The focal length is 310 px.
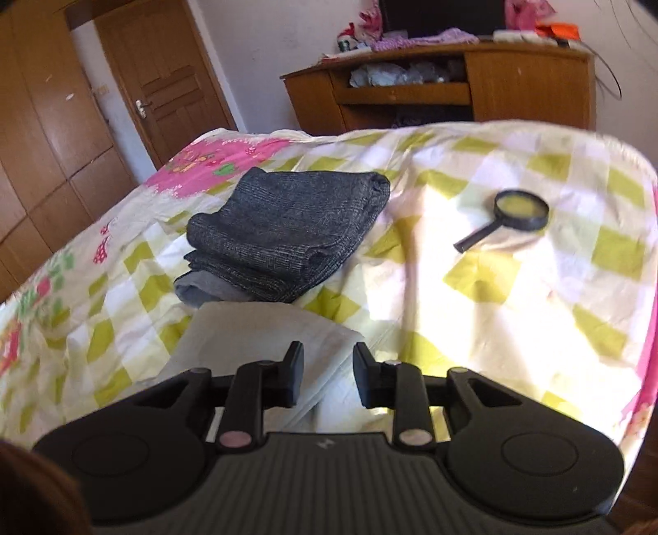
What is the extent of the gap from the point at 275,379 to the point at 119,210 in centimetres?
92.0

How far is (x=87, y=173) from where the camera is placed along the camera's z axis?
5.216 ft

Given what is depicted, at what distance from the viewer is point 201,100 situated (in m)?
2.40

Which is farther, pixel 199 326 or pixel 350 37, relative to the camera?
pixel 350 37

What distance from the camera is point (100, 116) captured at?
150.0 cm

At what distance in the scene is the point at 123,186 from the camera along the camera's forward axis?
1827 mm

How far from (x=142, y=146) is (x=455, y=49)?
2.59m

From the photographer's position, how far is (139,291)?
14.46 inches

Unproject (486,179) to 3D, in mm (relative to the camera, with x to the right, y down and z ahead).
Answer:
(195, -118, 321)

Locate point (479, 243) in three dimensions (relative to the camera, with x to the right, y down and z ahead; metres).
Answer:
(0.143, -0.032, 0.259)

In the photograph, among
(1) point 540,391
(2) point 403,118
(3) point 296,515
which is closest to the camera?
(3) point 296,515

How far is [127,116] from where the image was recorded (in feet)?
6.54

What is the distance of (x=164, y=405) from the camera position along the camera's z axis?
0.07 metres

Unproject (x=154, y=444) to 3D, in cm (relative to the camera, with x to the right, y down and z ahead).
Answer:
(-3.4, 3.4, 4.8)

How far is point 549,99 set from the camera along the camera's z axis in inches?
21.15

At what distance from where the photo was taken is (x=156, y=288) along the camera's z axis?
360 millimetres

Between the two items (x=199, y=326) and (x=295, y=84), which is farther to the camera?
(x=295, y=84)

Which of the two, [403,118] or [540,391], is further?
[403,118]

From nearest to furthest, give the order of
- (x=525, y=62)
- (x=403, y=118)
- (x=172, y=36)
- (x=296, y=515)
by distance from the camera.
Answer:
(x=296, y=515) → (x=525, y=62) → (x=403, y=118) → (x=172, y=36)

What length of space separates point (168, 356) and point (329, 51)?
1.91 meters

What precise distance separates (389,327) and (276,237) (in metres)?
0.15

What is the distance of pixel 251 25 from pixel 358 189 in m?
2.40

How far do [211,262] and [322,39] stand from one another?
185.3 cm
